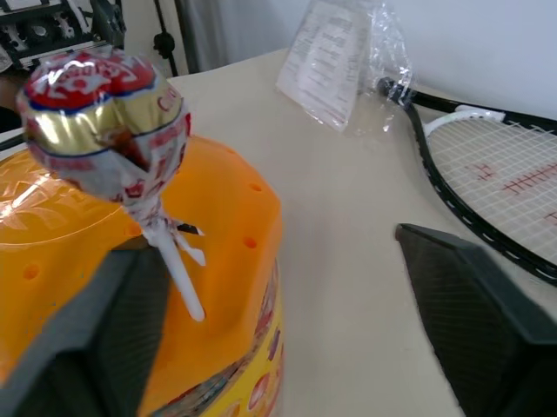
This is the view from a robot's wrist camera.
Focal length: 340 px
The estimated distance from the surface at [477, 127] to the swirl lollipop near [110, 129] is 0.478 m.
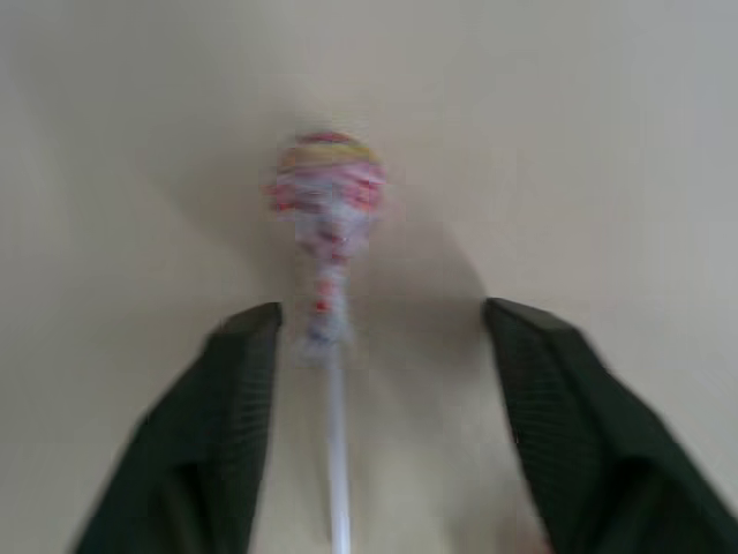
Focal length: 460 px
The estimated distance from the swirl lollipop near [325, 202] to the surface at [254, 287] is 0.027 m.
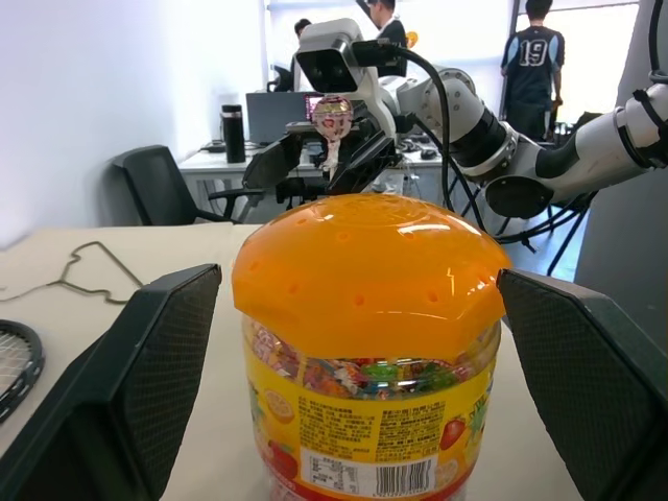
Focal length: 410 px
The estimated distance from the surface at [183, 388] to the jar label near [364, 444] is 0.117 m.
